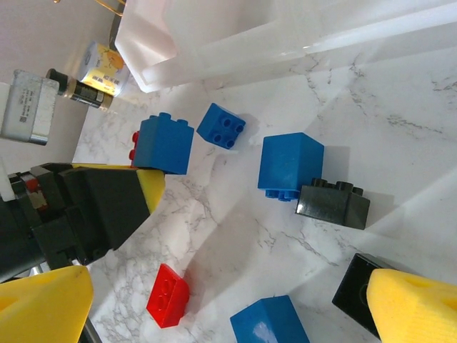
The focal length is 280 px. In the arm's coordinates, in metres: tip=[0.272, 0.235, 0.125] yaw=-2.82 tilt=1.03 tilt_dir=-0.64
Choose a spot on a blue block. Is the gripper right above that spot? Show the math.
Blue block: pixel (270, 321)
Spot straight below the gripper: (341, 280)
Offset right in the image ≈ -0.044 m
Offset up in the image ≈ -0.023 m
Image right, in the arm's axes = (cos(yaw), sin(yaw)) = (cos(-2.82), sin(-2.82)) = (-0.949, -0.316)
Image up, in the arm's axes = (-sin(yaw), cos(yaw)) = (0.316, -0.949)
Move = offset right × image right + offset up × image up = -0.044 × (-0.949, -0.316) + (-0.023) × (0.316, -0.949) = (0.034, 0.036) m
Target = tip + move = (0.272, 0.235) + (0.034, 0.036) = (0.306, 0.271) m
Length of the move = √(0.034² + 0.036²) = 0.050 m
Lined up (within 0.02 m)? 0.050 ≥ 0.02, so no
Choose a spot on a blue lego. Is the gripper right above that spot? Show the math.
Blue lego: pixel (293, 156)
Spot straight below the gripper: (341, 280)
Offset right in the image ≈ -0.017 m
Offset up in the image ≈ 0.075 m
Image right, in the arm's axes = (cos(yaw), sin(yaw)) = (cos(-2.82), sin(-2.82)) = (-0.949, -0.316)
Image up, in the arm's axes = (-sin(yaw), cos(yaw)) = (0.316, -0.949)
Move = offset right × image right + offset up × image up = -0.017 × (-0.949, -0.316) + 0.075 × (0.316, -0.949) = (0.040, -0.066) m
Target = tip + move = (0.272, 0.235) + (0.040, -0.066) = (0.312, 0.169) m
Length of the move = √(0.040² + (-0.066)²) = 0.077 m
Lined up (within 0.02 m)? 0.077 ≥ 0.02, so no
